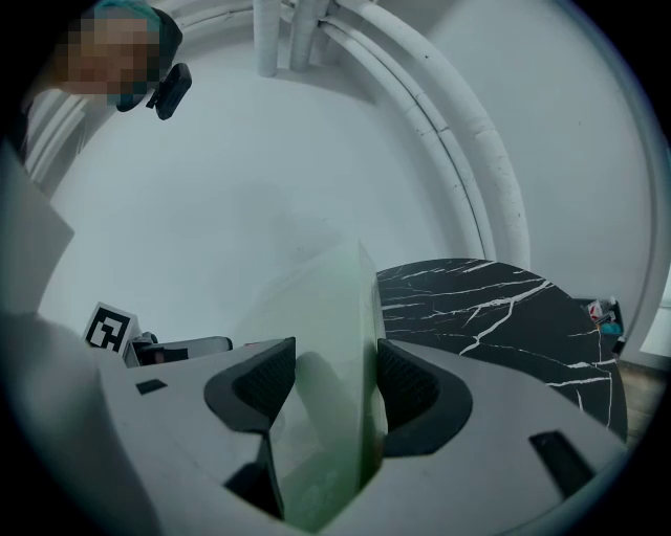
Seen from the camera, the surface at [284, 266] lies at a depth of 61.1 cm.
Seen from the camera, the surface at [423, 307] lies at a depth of 28.1 cm.
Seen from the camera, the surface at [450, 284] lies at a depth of 29.1 cm.
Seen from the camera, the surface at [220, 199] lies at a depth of 52.7 cm.
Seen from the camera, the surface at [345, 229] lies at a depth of 66.4 cm.
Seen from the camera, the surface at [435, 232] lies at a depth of 78.1 cm.
